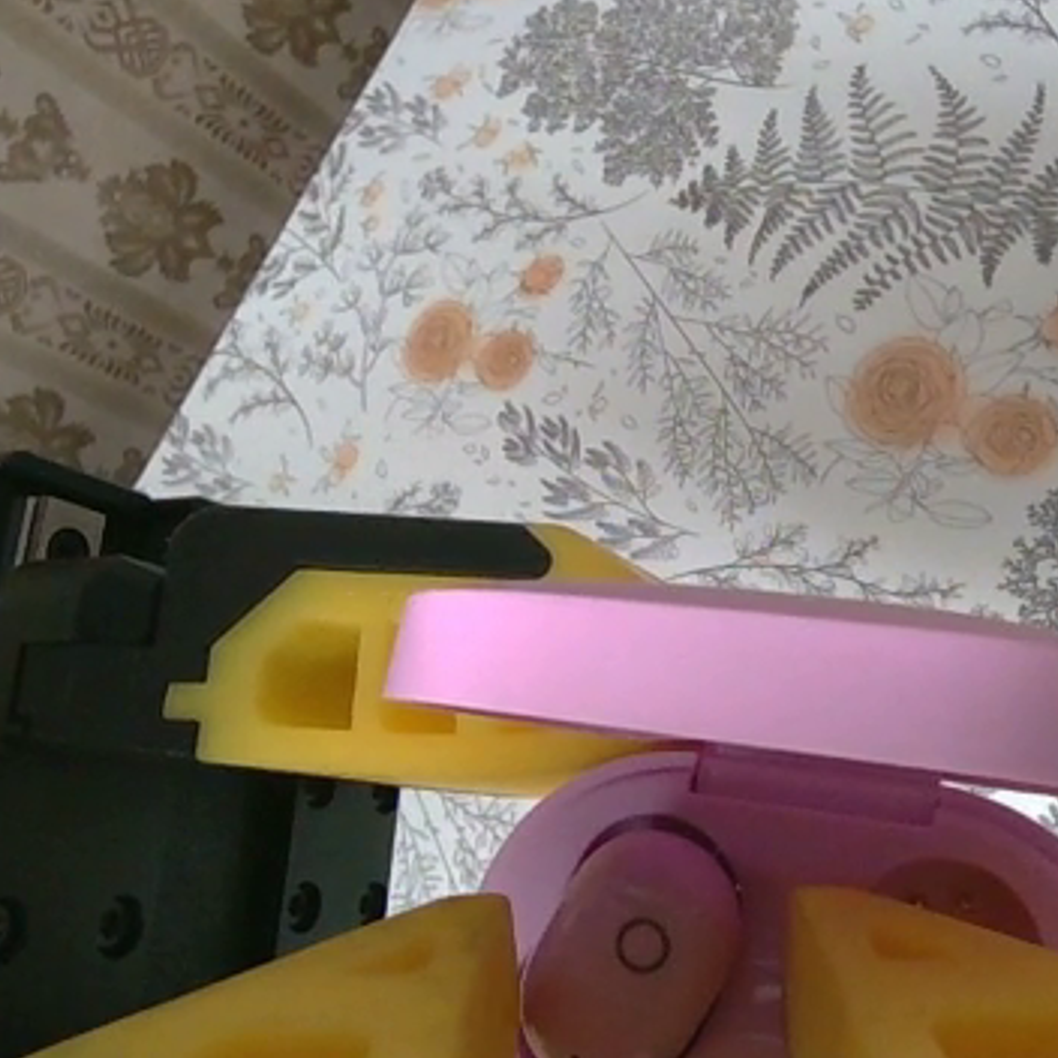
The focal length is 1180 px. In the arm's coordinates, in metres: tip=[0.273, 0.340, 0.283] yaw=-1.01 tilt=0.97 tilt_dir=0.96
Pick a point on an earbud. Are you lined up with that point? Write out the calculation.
Earbud: at (632, 954)
Going straight down, the gripper lands at: (651, 945)
Gap right in the picture: about 0.002 m
Gap up in the picture: about -0.001 m
Picture right, in the arm's axes = (cos(yaw), sin(yaw)) = (cos(-1.01), sin(-1.01)) = (0.532, -0.847)
Picture up, in the arm's axes = (-sin(yaw), cos(yaw)) = (0.847, 0.532)
Move = gap right * picture right + gap up * picture up = 0.002 * (0.532, -0.847) + (-0.001) * (0.847, 0.532) = (0.000, -0.002) m
Target = tip + move = (0.273, 0.340) + (0.000, -0.002) = (0.273, 0.338) m
Distance to move = sqrt(0.000^2 + (-0.002)^2) = 0.002 m
Lined up (within 0.02 m)? 0.002 < 0.02, so yes
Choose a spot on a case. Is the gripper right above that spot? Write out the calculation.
Case: at (810, 680)
Going straight down, the gripper lands at: (651, 945)
Gap right in the picture: about 0.024 m
Gap up in the picture: about 0.012 m
Picture right, in the arm's axes = (cos(yaw), sin(yaw)) = (cos(-1.01), sin(-1.01)) = (0.532, -0.847)
Picture up, in the arm's axes = (-sin(yaw), cos(yaw)) = (0.847, 0.532)
Move = gap right * picture right + gap up * picture up = 0.024 * (0.532, -0.847) + 0.012 * (0.847, 0.532) = (0.023, -0.014) m
Target = tip + move = (0.273, 0.340) + (0.023, -0.014) = (0.296, 0.326) m
Distance to move = sqrt(0.023^2 + (-0.014)^2) = 0.027 m
Lined up (within 0.02 m)? 0.027 >= 0.02, so no
